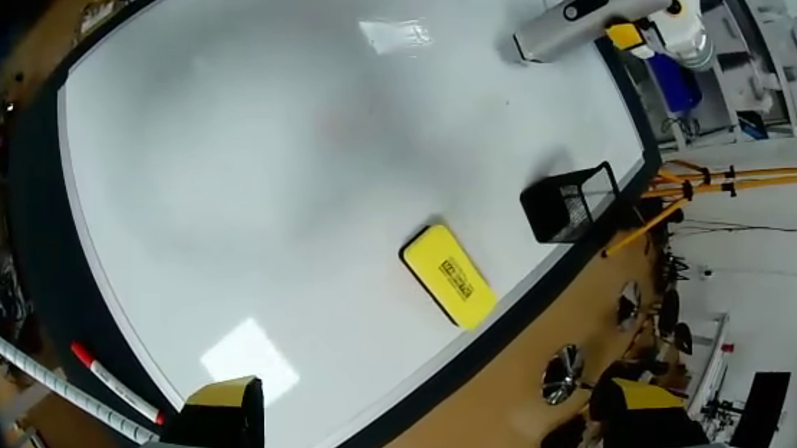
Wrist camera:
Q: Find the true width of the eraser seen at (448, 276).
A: ~2.1 inches.
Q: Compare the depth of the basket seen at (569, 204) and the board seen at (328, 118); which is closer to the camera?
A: The board.
